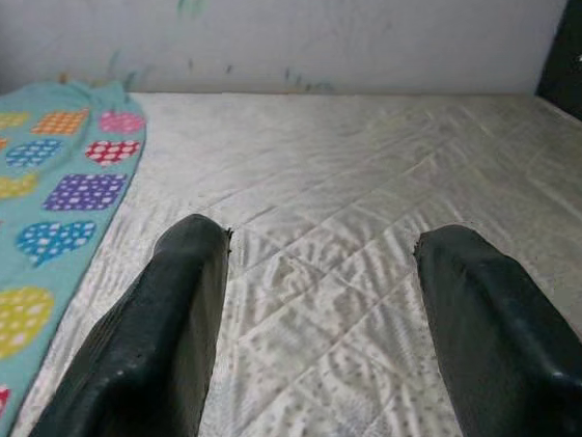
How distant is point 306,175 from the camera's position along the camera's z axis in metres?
0.94

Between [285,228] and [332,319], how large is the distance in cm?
22.5

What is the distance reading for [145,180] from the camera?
904 millimetres

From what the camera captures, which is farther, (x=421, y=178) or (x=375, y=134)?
(x=375, y=134)

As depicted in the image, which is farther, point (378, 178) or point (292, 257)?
point (378, 178)

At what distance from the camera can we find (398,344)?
568mm

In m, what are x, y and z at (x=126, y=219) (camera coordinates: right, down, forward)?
(-0.306, 0.002, 0.783)

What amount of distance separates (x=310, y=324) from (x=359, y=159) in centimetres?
53.4

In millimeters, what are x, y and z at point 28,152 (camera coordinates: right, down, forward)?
(-610, -154, 976)

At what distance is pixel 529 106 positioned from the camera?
4.406 ft

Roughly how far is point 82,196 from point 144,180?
0.417 ft

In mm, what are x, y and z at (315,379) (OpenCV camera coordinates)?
(30, 198, 521)

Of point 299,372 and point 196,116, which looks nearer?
point 299,372

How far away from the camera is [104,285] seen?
64.2 centimetres

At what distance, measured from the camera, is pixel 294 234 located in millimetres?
763

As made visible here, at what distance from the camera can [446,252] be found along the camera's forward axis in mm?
88

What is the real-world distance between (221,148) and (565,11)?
3.739 feet

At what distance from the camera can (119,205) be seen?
82.2 centimetres

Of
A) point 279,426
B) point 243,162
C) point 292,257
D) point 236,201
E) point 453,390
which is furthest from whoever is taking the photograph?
point 243,162

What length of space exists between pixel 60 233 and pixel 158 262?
77.0 cm

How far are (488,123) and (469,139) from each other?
15.0 cm

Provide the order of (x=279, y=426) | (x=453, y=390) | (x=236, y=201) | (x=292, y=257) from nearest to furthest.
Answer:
(x=453, y=390) → (x=279, y=426) → (x=292, y=257) → (x=236, y=201)

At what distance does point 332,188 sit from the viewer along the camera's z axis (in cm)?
89.9
